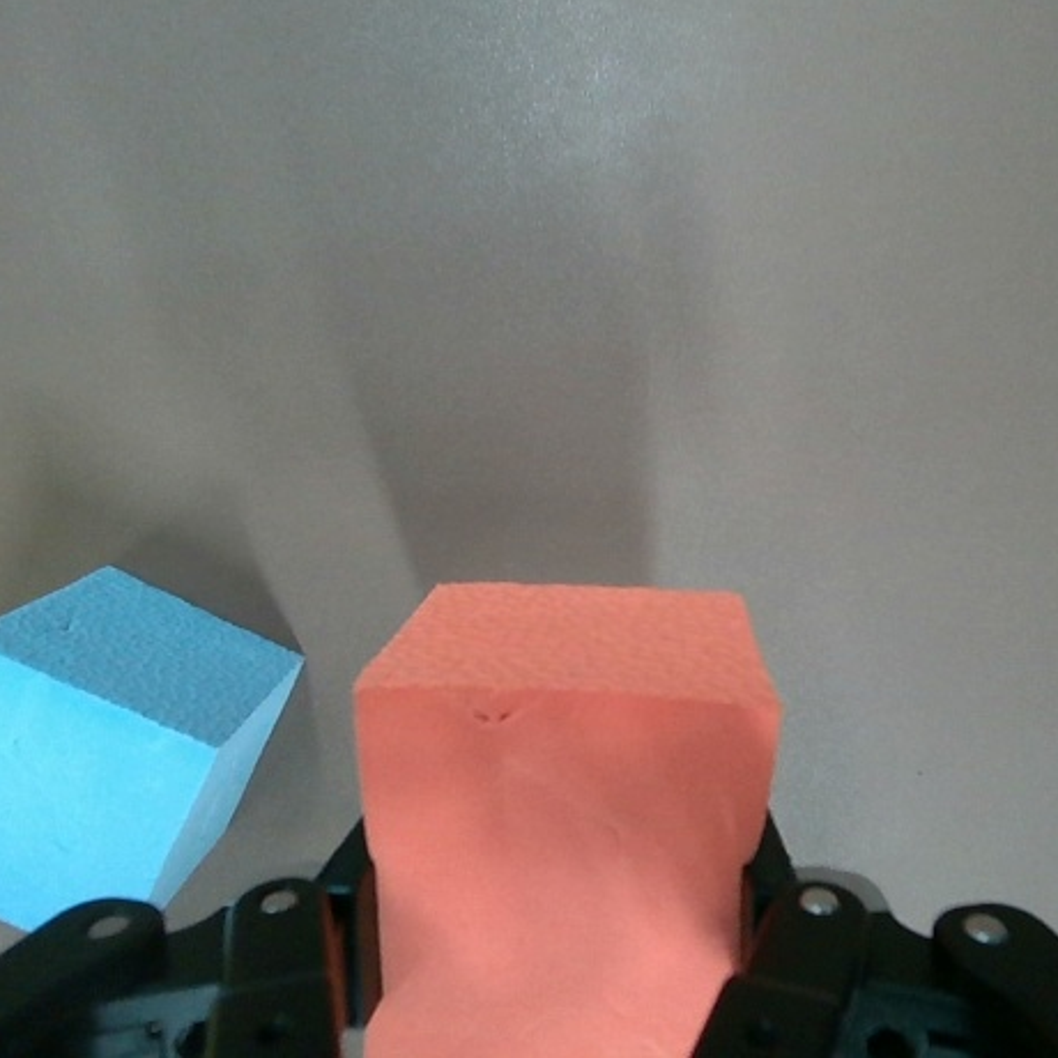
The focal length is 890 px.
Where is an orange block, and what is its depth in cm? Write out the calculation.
Pixel: (566, 741)
Opposite edges: (366, 821), (762, 821)
Span in the image = 762 - 366 = 396 px
True span ≈ 5.6 cm
Distance = focal length · true span / span in the image = 890 · 5.6 / 396 = 12.6 cm
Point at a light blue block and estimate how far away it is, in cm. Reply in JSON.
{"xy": [102, 718], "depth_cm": 19.2}
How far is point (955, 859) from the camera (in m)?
0.27
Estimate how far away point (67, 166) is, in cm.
22.6
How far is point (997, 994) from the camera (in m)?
0.10
